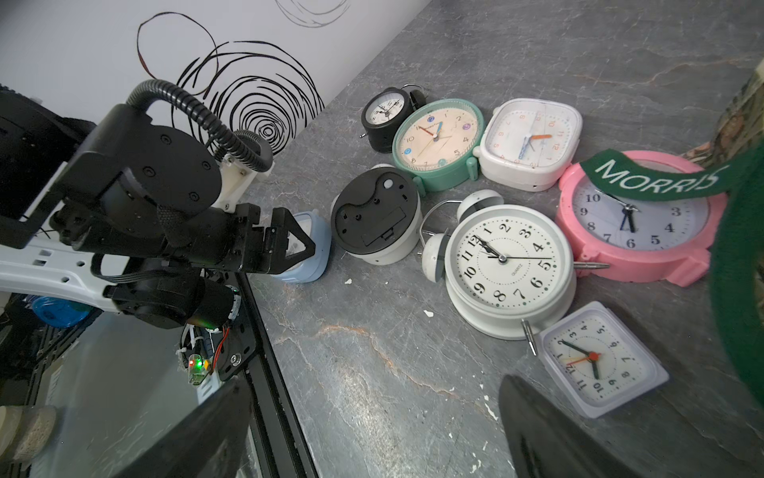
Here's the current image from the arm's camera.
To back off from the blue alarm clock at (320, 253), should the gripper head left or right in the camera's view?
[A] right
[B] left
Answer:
A
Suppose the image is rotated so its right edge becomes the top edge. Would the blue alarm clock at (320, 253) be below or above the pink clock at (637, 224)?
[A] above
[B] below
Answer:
B
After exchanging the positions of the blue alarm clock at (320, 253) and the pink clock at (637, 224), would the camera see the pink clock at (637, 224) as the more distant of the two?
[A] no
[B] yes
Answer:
B
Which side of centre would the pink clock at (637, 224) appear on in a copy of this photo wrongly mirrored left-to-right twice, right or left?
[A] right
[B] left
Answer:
A
